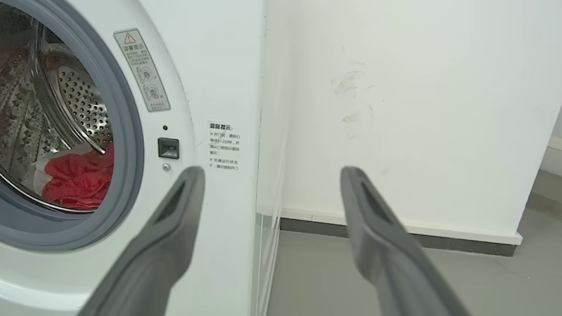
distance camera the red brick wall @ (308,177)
no red brick wall in this image

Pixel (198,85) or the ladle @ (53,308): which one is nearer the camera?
not in view

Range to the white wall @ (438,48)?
about 878 millimeters

